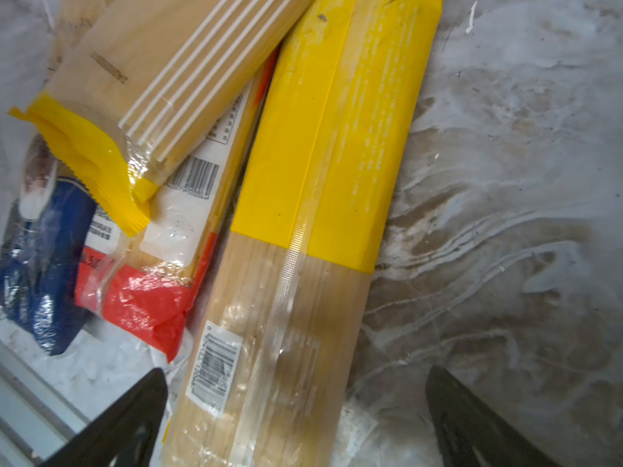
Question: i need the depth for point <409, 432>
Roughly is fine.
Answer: I'd estimate 13 cm.

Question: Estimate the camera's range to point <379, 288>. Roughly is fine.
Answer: Around 14 cm.

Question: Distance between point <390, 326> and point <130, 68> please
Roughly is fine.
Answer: It's about 18 cm.

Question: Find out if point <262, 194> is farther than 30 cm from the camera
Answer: No.

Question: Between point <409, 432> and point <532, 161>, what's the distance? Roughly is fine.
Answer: ~14 cm

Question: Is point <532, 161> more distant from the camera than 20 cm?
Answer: No.

